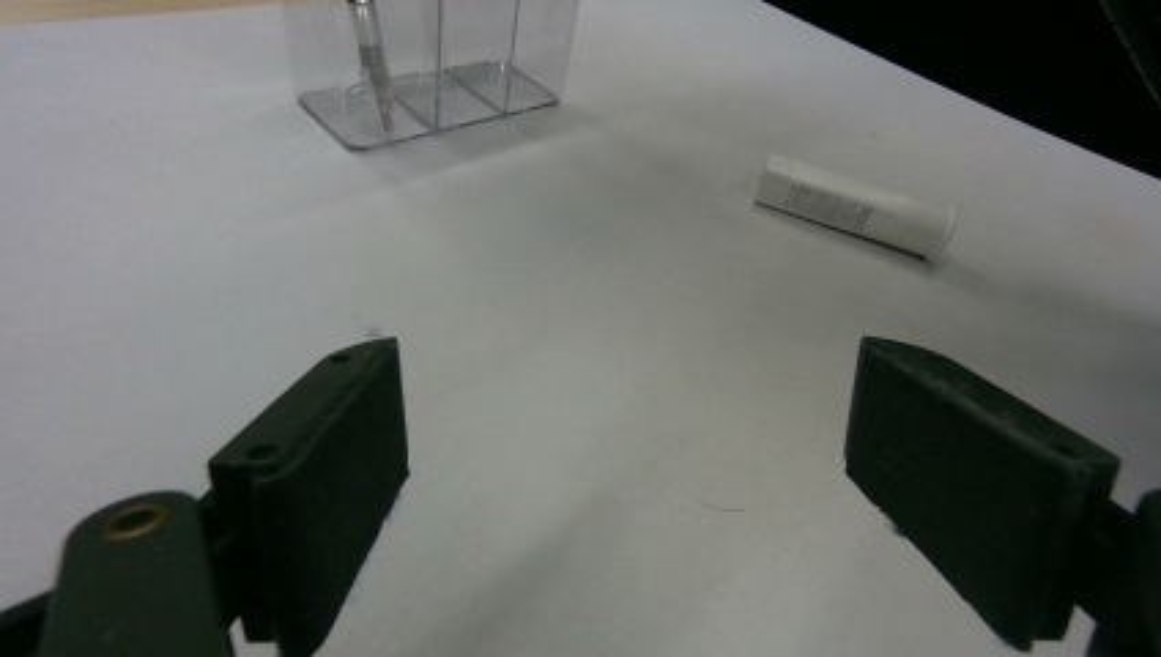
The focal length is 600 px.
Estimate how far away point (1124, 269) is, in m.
0.317
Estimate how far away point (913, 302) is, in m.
0.261
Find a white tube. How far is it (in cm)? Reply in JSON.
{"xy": [803, 190], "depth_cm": 28.1}
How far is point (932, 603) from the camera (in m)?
0.162
